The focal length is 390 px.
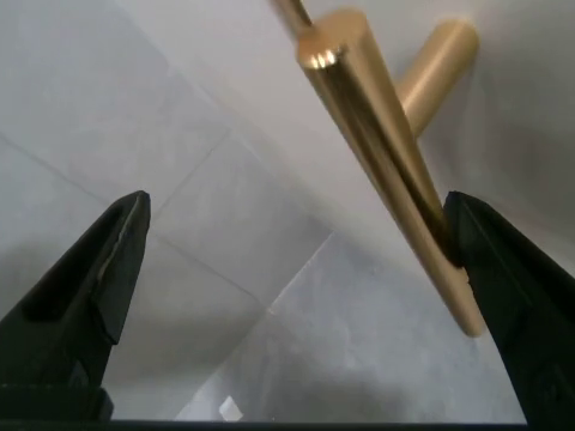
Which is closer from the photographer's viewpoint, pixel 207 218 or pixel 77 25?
pixel 77 25

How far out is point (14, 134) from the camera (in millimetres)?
428

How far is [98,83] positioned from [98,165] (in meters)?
0.108

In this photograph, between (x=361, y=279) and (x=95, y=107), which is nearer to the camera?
(x=95, y=107)

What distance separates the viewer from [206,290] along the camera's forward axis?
0.718 metres

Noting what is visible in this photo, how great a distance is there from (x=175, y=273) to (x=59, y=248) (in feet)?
0.625

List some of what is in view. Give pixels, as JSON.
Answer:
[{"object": "handle", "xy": [385, 156]}]

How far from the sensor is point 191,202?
0.609 meters

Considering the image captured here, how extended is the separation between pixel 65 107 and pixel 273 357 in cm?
61.5

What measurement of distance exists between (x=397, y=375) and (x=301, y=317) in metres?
0.225

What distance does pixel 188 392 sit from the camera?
0.839 m

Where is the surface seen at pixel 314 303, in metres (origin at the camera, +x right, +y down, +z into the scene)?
(0.055, 0.184, 0.822)

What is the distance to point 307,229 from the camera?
2.579 feet

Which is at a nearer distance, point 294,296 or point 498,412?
point 498,412

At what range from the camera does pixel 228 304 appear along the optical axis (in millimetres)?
771

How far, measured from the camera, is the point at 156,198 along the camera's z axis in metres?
0.574

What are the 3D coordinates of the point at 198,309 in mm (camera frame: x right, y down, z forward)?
(-169, 177, 731)

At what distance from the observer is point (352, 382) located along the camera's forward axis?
711 millimetres
